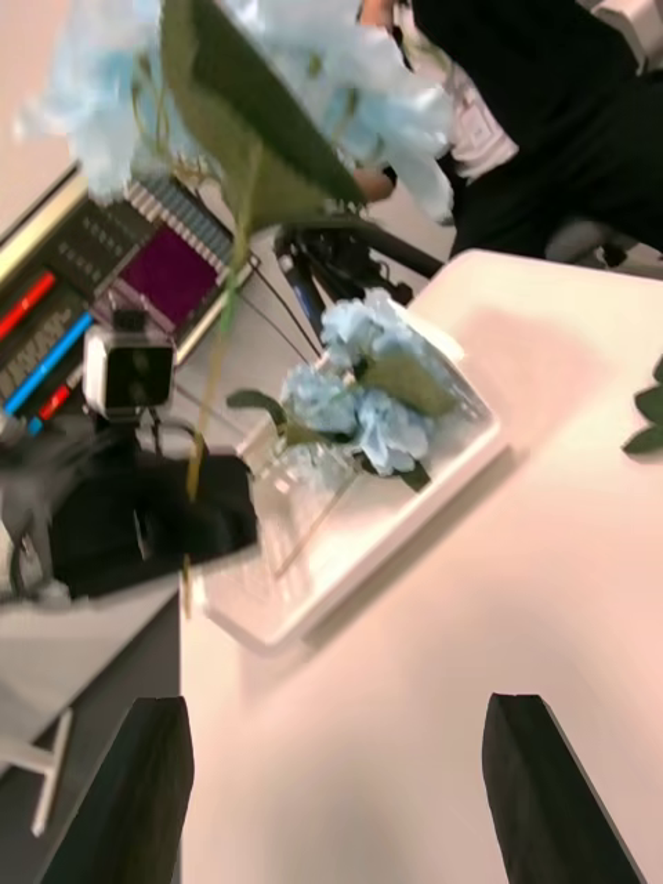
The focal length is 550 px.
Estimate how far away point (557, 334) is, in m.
0.587
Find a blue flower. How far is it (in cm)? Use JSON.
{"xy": [311, 397], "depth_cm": 61.9}
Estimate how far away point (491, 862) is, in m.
0.331
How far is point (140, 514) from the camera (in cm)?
29.2
